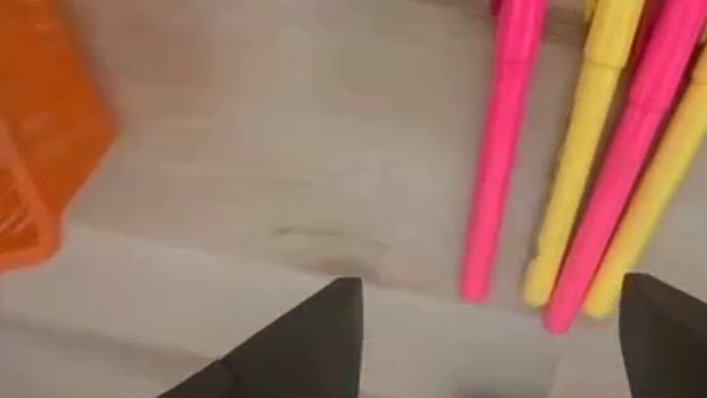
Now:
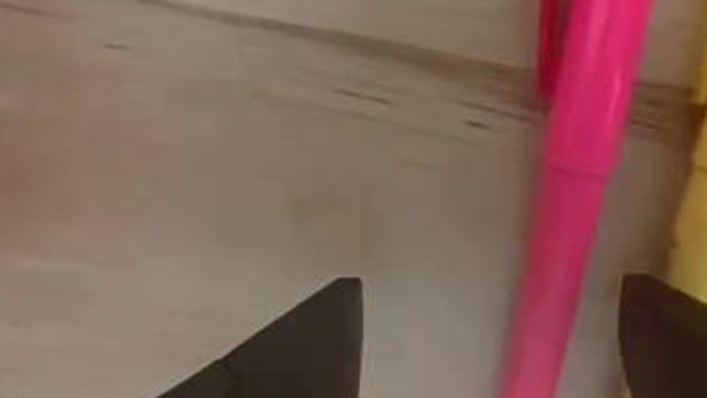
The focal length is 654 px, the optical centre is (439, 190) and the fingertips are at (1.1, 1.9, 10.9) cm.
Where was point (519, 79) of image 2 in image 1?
[482, 6]
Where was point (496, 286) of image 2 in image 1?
[470, 133]
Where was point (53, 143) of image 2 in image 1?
[209, 46]
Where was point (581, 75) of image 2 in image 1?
[513, 0]
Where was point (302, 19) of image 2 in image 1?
out of view
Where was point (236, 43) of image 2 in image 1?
out of view
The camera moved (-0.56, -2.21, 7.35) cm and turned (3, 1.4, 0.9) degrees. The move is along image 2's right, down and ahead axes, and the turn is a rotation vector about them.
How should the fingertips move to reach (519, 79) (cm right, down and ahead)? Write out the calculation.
Match in image 1: (482, 6)
Lens distortion: small
Corrected for the turn = (482, 6) rotated by (-3, -1.4, -0.9) degrees = (463, 42)
Parallax in x = 463 - 519 = -56 px
Pixels from centre = 463 - 439 = 24 px
Depth = (focal length * move right - pixels from centre * move ahead) / parallax = (654 * (-0.56) - 24 * 7.35) / (-56) = (-366.24 - 176.4) / (-56) = -542.64 / (-56) = 9.7 cm
Right of the camera = (x - centre x) * depth / focal length = (519 - 439) * 9.7 / 654 = 1.2 cm
Down from the camera = (y - centre y) * depth / focal length = (79 - 190) * 9.7 / 654 = -1.6 cm
Offset = (right, down, depth) - fingertips = (1.2, -1.6, 9.7) - (1.1, 1.9, 10.9) = (0.1, -3.5, -1.2) cm
Would the fingertips close on that exact spot? no
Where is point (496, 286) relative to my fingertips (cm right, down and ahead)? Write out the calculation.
Match in image 1: (470, 133)
Lens distortion: small
Corrected for the turn = (470, 133) rotated by (-3, -1.4, -0.9) degrees = (453, 167)
Parallax in y = 167 - 286 = -119 px
Pixels from centre = 167 - 190 = -23 px
Depth = (focal length * move down - pixels from centre * move ahead) / parallax = (654 * (-2.21) - (-23) * 7.35) / (-119) = (-1445.34 - (-169.05)) / (-119) = -1276.29 / (-119) = 10.7 cm
Right of the camera = (x - centre x) * depth / focal length = (496 - 439) * 10.7 / 654 = 0.9 cm
Down from the camera = (y - centre y) * depth / focal length = (286 - 190) * 10.7 / 654 = 1.6 cm
Offset = (right, down, depth) - fingertips = (0.9, 1.6, 10.7) - (1.1, 1.9, 10.9) = (-0.2, -0.3, -0.2) cm
Would the fingertips close on that exact spot? yes
